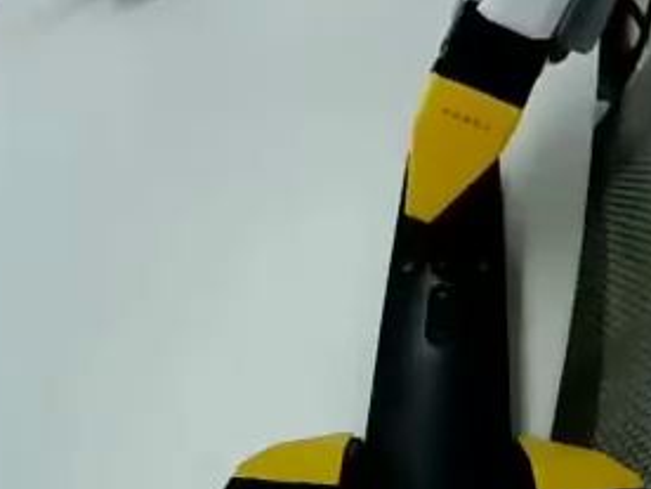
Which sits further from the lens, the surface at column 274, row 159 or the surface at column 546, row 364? the surface at column 274, row 159
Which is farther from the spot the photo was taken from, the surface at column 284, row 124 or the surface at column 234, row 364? the surface at column 284, row 124
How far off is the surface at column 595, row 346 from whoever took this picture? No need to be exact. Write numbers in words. sixteen centimetres
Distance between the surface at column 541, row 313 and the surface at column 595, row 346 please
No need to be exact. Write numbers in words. three centimetres
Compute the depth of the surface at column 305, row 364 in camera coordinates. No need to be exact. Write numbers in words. sixteen centimetres
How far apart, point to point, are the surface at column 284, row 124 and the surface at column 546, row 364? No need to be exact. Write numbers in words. seventeen centimetres
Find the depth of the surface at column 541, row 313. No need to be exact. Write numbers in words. fifteen centimetres
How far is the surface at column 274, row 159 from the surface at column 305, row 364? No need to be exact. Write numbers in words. eleven centimetres
